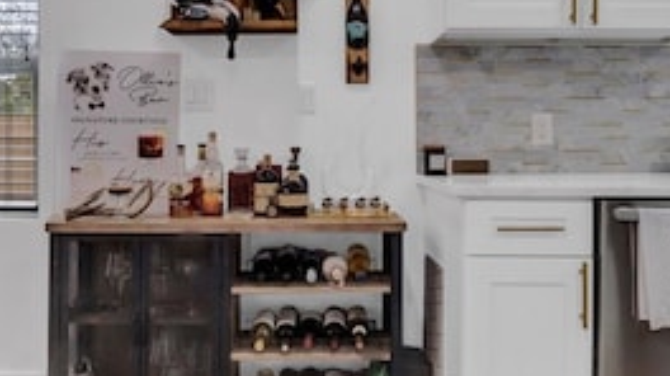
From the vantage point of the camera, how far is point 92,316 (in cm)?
285

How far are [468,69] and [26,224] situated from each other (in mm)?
1697

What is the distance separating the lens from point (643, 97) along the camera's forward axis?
3.20 m

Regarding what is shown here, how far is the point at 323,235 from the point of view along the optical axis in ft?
10.6

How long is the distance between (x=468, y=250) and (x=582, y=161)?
2.76ft

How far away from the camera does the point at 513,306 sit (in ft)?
8.49

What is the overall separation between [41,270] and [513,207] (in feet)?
5.74

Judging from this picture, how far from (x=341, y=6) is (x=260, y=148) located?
1.93 ft

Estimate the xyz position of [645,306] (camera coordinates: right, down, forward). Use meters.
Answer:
(0.86, 0.33, 2.53)

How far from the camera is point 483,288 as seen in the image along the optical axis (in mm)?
2585

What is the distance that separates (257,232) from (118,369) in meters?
0.62

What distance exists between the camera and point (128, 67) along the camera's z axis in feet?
10.3

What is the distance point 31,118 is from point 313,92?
105cm

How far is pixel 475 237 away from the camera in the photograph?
2.59 metres

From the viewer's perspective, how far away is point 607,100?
10.5ft

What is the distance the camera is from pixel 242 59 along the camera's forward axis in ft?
10.5

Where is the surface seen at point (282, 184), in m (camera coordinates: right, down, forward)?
(-0.17, -0.01, 2.99)

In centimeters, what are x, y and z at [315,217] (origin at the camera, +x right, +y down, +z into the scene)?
(-6, 9, 293)

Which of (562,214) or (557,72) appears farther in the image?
(557,72)

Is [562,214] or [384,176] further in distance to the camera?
[384,176]

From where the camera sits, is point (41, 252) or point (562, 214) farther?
point (41, 252)
